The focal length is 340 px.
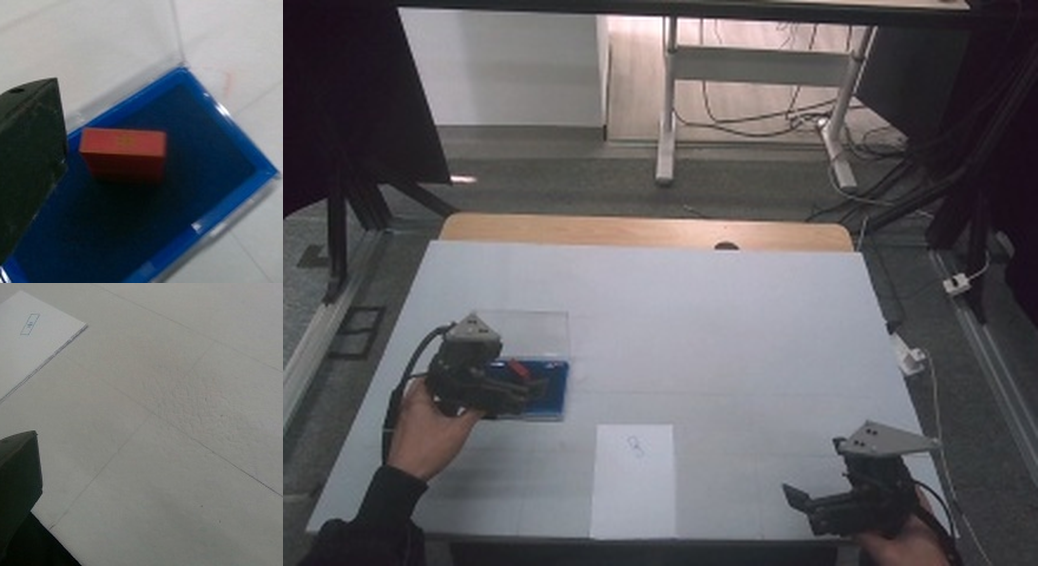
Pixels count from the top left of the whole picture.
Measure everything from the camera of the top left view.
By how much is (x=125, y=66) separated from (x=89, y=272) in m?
0.12

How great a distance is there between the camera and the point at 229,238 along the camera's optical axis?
0.17m

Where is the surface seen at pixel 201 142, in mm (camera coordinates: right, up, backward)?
(32, 0, -179)

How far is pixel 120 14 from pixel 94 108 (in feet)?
0.24

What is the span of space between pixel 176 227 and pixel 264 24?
6.20 inches

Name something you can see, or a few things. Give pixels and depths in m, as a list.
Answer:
- red block (123, 154): 0.148 m
- open case (179, 196): 0.168 m

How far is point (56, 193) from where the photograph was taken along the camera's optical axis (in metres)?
0.17

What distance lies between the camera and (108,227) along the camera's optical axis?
0.16m

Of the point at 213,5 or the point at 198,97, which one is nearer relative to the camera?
the point at 198,97

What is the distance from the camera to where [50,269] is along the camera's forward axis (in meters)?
0.16

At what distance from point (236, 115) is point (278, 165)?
3.9 cm

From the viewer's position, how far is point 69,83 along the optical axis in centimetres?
21.2

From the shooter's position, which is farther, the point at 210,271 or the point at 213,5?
the point at 213,5

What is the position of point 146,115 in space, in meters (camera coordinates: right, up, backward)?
(0.004, 0.014, -0.186)

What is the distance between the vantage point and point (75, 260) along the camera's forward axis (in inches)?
6.29

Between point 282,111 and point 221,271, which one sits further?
point 282,111

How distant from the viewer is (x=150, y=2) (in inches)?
9.28

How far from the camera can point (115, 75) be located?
0.21m
